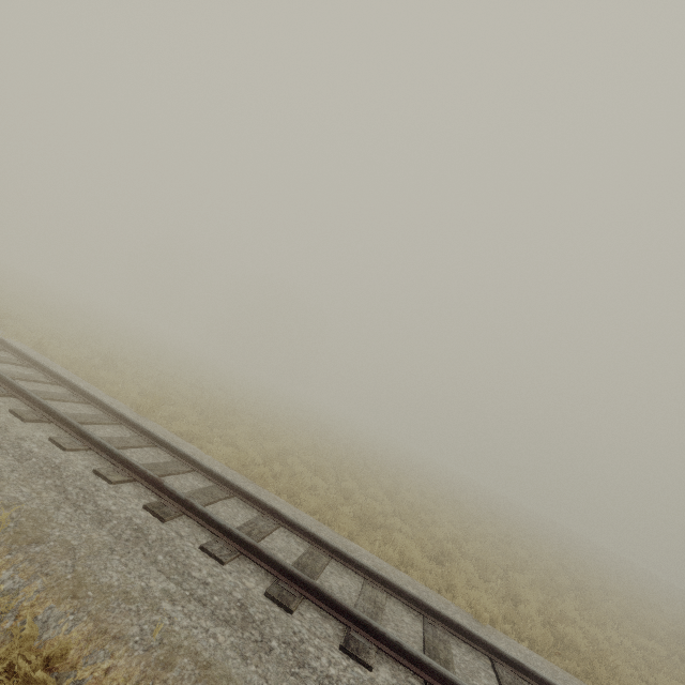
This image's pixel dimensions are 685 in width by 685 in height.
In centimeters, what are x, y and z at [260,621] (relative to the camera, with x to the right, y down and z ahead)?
(-95, 322, 396)

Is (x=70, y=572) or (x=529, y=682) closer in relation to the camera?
(x=70, y=572)

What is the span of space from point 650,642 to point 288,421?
18.1 meters

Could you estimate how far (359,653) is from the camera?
402 centimetres

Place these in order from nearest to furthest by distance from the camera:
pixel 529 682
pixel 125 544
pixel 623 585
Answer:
pixel 125 544
pixel 529 682
pixel 623 585

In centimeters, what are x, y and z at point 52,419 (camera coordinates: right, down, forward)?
(-525, 139, 621)

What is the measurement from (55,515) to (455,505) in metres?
19.7

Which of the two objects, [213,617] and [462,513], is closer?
[213,617]

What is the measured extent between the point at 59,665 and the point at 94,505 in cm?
206

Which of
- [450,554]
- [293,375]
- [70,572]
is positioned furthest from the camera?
[293,375]

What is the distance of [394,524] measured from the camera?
1115 centimetres

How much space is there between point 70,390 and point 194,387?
10.6 metres

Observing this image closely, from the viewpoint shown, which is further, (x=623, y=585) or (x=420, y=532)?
(x=623, y=585)

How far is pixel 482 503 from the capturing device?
27.1 metres

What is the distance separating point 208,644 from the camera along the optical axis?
11.4 ft

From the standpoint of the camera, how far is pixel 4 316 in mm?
12180

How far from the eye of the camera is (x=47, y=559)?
360 cm

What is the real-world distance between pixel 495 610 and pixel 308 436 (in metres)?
14.3

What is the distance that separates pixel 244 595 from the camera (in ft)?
13.8

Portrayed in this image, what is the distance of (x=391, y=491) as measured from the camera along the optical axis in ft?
48.1
